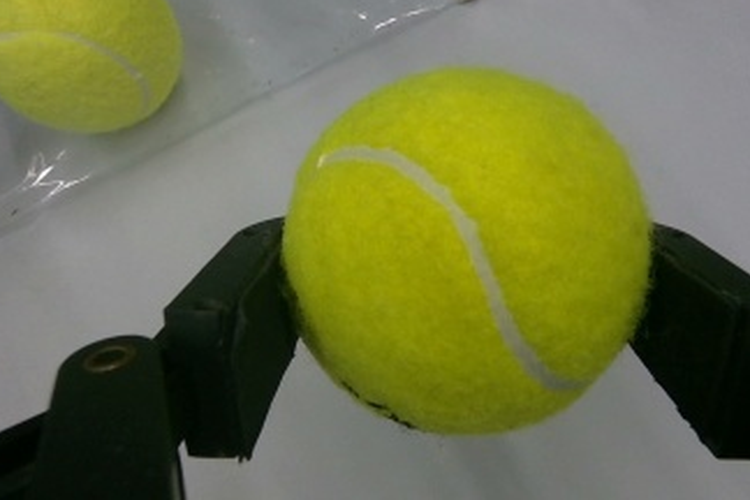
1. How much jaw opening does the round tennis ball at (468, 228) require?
Just about 0.057 m.
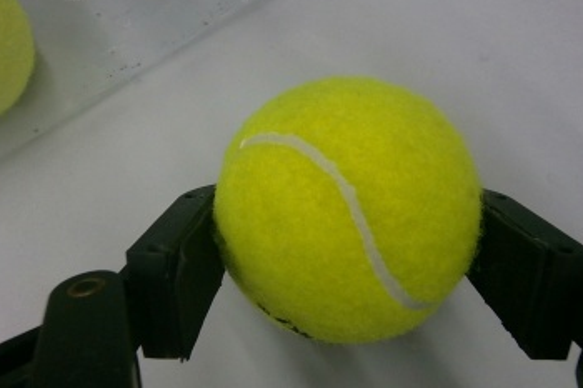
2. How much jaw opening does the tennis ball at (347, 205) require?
Just about 0.057 m.
